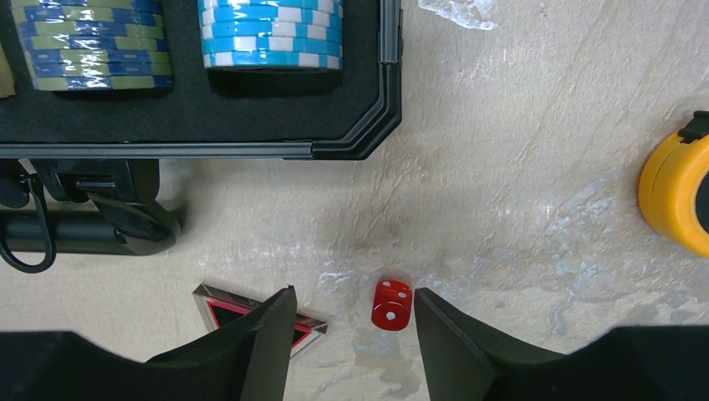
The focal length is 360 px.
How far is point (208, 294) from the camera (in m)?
0.184
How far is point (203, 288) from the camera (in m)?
0.188
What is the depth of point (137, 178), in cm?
12.5
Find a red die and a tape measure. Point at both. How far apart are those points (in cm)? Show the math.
Red die: pixel (392, 292), depth ≈ 17.0 cm
Tape measure: pixel (673, 191), depth ≈ 13.5 cm
Offset in the image plane ≈ 11.2 cm
Depth offset = 17.0 − 13.5 = 3.5 cm
Straight-line distance = √(offset in the image plane² + depth offset²) = √(11.2² + 3.5²) = 11.7 cm
